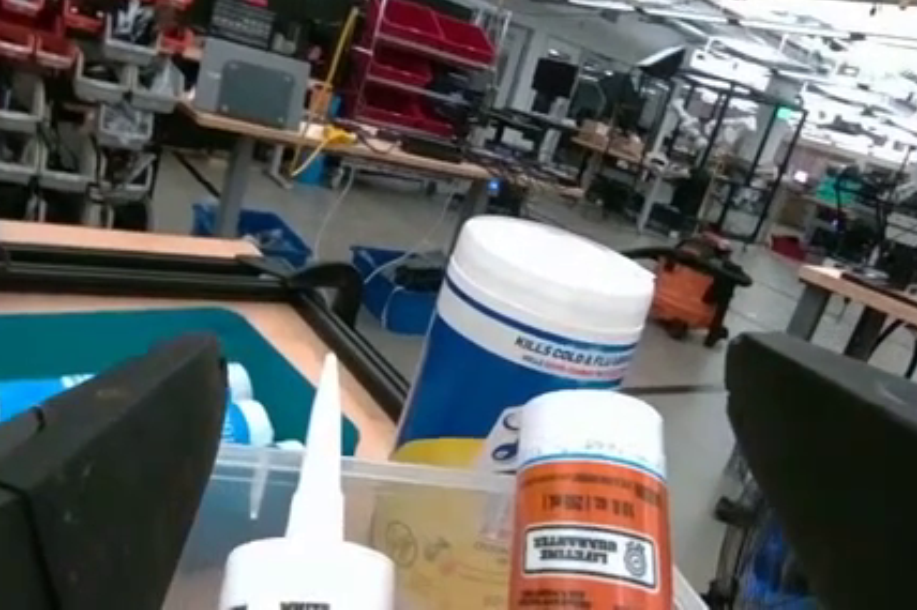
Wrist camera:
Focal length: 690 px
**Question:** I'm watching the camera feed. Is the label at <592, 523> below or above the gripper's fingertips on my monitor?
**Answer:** Below.

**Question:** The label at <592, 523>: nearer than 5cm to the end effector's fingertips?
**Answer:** No.

